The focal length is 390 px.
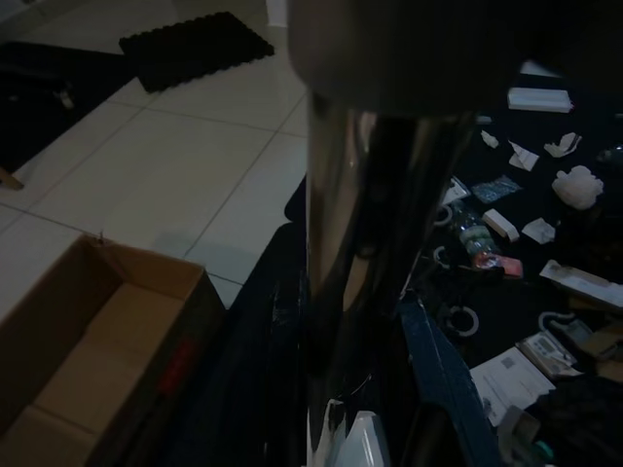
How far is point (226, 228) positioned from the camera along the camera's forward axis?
38.50 inches

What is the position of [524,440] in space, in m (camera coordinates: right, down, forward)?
(0.338, 0.325, 0.645)

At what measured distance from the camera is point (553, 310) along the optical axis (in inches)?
31.02

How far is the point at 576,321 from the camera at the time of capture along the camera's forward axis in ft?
2.507

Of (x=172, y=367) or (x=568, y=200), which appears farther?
(x=568, y=200)

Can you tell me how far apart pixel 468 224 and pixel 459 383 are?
0.889 meters

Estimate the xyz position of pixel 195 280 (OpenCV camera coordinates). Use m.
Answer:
(-0.205, 0.070, 0.678)

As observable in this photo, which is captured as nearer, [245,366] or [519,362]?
[245,366]

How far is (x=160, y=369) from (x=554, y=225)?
880mm

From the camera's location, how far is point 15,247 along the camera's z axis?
3.200 feet

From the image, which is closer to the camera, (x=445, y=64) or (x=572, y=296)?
(x=445, y=64)

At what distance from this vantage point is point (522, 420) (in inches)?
25.85

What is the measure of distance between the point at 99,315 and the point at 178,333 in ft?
0.951

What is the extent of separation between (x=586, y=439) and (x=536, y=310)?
236 mm

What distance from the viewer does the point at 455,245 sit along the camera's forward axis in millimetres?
887

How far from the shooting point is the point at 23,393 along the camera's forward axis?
716 millimetres

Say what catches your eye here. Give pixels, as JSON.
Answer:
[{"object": "chrome tube", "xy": [355, 253]}]

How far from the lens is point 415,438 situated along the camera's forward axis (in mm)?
65
